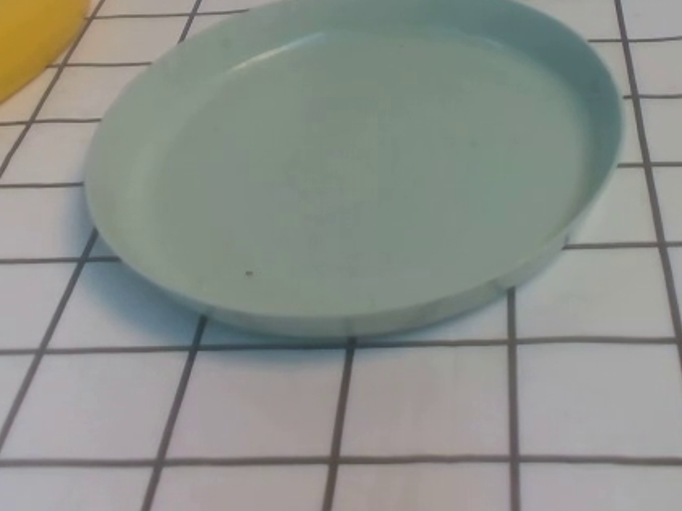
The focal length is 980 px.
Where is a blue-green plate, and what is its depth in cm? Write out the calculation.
Position in the image: (349, 162)
Opposite edges: (92, 214), (621, 108)
Apparent span = √((621 - 92)² + (214 - 108)²) = 540 px
Physical span ≈ 18.7 cm
Depth = focal length × physical span / apparent span = 980 × 18.7 / 540 = 33.9 cm
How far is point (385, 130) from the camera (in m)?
0.371
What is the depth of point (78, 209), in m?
0.360
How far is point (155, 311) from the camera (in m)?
0.318
